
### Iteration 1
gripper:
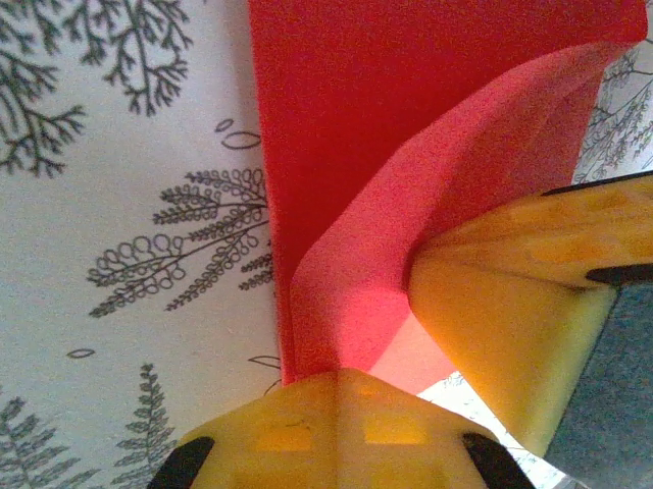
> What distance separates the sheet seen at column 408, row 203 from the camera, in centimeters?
It's roughly 8.0 centimeters from the lens.
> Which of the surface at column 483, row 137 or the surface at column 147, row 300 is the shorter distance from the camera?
That would be the surface at column 147, row 300.

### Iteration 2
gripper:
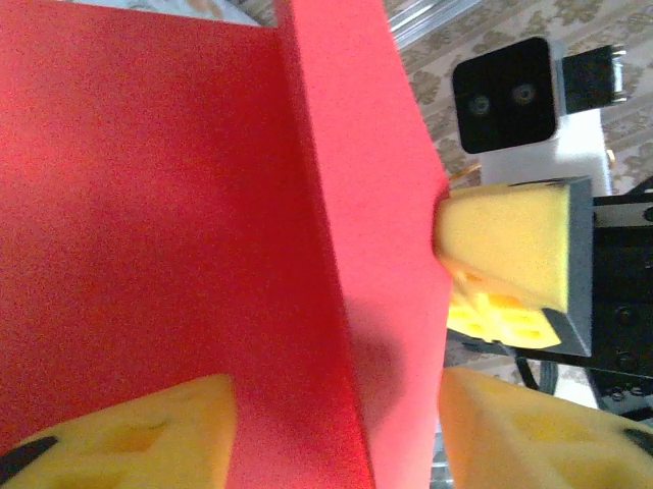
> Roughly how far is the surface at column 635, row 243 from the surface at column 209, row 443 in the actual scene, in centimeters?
I get 15.5 centimeters.
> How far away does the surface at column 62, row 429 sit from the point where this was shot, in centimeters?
I'd estimate 6.7 centimeters.
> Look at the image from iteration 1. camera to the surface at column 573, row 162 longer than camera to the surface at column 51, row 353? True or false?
True.

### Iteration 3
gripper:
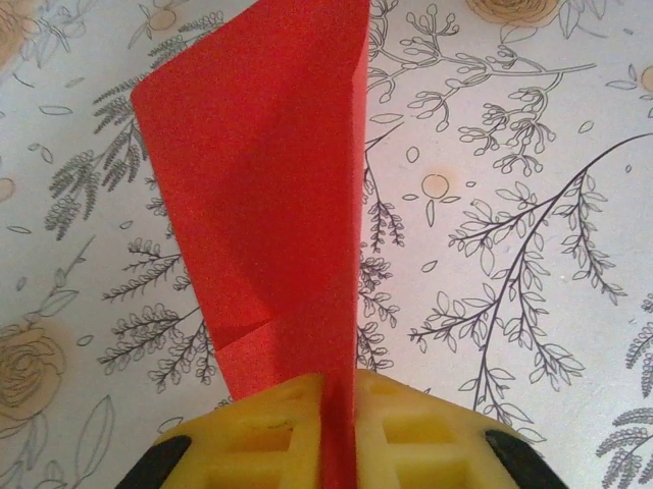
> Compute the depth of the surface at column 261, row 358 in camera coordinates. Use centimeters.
Roughly 11.4 centimeters from the viewpoint.
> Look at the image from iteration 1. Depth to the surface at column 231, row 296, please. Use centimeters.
Its depth is about 6.9 centimeters.
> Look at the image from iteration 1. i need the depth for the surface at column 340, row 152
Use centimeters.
Maybe 6.7 centimeters.
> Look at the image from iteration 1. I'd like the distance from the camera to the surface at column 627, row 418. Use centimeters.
About 6.1 centimeters from the camera.
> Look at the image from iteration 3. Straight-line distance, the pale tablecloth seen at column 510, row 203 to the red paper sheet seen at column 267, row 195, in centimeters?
Approximately 7.9 centimeters.
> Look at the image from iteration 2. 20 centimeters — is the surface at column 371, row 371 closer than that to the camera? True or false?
True.
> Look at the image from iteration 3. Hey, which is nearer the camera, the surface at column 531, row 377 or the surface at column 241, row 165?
The closer one is the surface at column 531, row 377.
